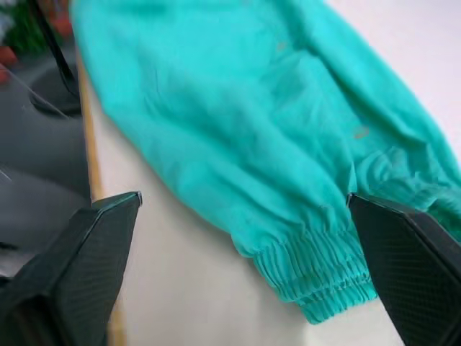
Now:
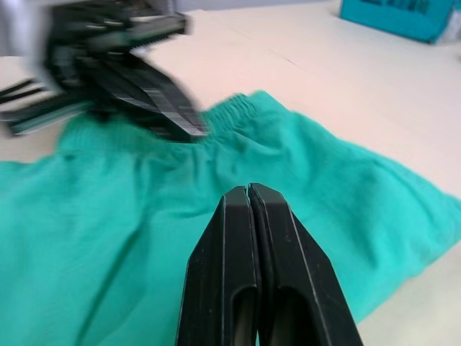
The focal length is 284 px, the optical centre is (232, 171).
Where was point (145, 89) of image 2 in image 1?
out of view
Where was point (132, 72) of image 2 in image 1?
out of view
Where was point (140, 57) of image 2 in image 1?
out of view
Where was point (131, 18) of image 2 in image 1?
out of view
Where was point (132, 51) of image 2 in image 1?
out of view
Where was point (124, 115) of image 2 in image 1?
out of view
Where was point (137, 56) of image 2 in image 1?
out of view
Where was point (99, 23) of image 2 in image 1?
out of view
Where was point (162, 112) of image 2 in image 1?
out of view
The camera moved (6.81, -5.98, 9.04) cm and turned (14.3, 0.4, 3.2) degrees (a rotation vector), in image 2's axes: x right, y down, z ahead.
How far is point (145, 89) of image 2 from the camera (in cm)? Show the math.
Match in image 1: out of view, so can't triangulate
Estimated depth ≈ 14.2 cm
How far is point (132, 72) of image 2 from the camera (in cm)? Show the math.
Match in image 1: out of view, so can't triangulate
Estimated depth ≈ 14.8 cm
